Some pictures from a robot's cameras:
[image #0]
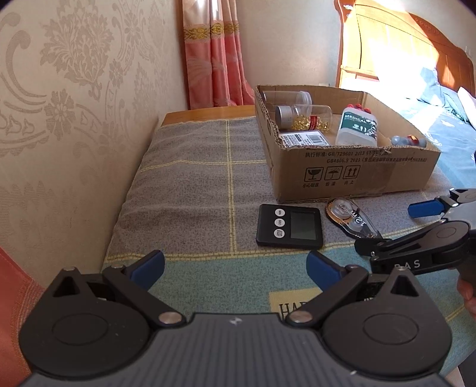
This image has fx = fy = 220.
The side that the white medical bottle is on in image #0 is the right.
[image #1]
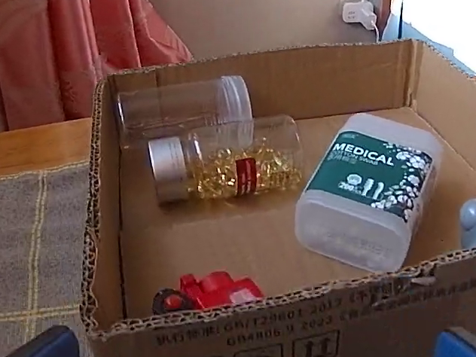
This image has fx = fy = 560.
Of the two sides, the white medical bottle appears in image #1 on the right.
